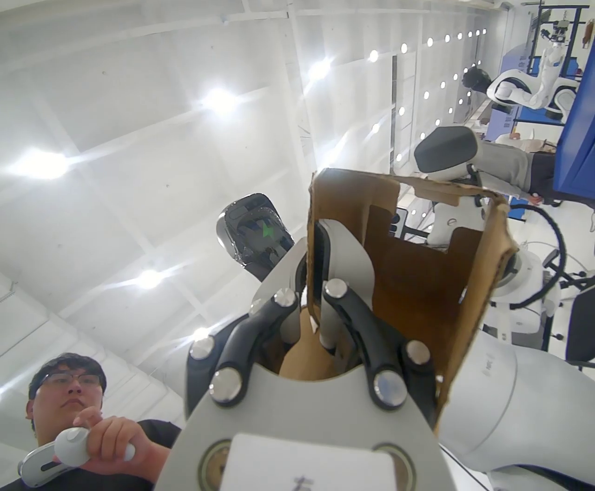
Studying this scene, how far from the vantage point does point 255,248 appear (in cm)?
55.9

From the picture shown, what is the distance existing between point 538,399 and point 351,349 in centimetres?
46.8

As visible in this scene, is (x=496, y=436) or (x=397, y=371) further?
(x=496, y=436)

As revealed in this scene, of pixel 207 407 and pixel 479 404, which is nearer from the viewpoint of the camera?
pixel 207 407

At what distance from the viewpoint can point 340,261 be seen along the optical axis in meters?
0.10

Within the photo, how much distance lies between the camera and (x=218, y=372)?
0.198 ft

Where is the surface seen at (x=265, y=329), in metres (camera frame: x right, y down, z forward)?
(-0.015, 0.034, 0.077)

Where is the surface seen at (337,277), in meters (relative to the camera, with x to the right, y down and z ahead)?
(0.014, 0.019, 0.097)

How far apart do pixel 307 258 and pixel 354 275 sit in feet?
0.08

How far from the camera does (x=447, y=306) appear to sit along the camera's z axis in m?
0.14

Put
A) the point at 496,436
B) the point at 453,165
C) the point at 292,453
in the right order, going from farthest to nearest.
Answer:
the point at 496,436 → the point at 453,165 → the point at 292,453

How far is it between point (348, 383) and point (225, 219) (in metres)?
0.52

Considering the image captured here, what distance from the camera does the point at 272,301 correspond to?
0.09m

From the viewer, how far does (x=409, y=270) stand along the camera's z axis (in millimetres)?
160

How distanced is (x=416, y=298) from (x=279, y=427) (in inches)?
5.18

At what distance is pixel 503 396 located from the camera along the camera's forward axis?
32.7cm

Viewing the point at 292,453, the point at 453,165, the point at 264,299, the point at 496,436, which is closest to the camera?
the point at 292,453

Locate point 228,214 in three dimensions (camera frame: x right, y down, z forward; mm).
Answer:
(-190, -46, 540)

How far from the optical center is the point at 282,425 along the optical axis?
0.05 meters

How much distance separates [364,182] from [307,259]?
6.9 centimetres

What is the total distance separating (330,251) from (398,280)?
0.09 m

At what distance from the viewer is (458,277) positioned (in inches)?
5.54

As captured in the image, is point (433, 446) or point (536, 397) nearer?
point (433, 446)
